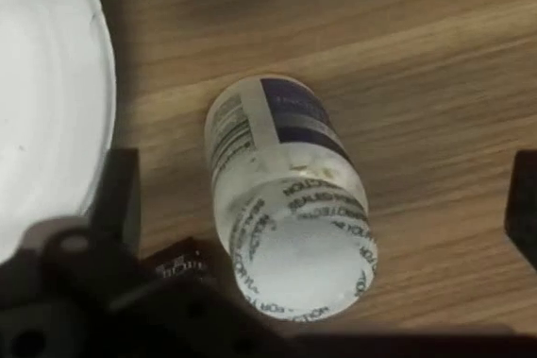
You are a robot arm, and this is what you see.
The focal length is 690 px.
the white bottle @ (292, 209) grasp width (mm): 44
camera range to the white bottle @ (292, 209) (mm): 187
